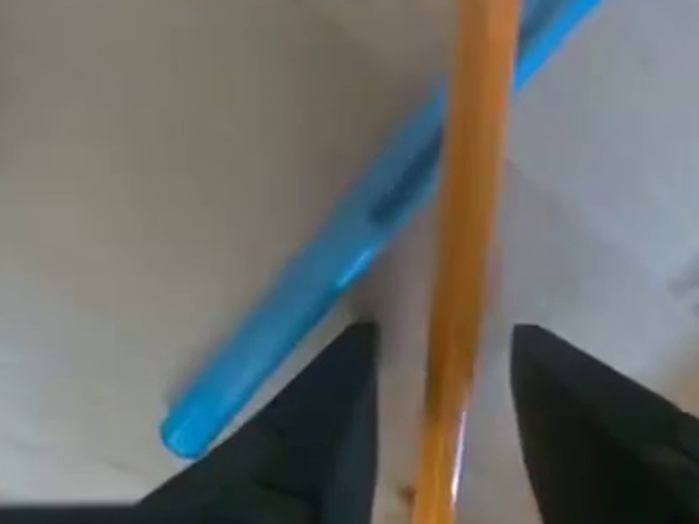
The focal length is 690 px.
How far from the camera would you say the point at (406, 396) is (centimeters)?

11.3

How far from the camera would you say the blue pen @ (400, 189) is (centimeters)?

9.6

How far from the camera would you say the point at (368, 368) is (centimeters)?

9.0

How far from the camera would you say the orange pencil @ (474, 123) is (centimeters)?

8.8

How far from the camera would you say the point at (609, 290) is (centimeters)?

10.8

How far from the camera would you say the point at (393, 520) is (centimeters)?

12.7

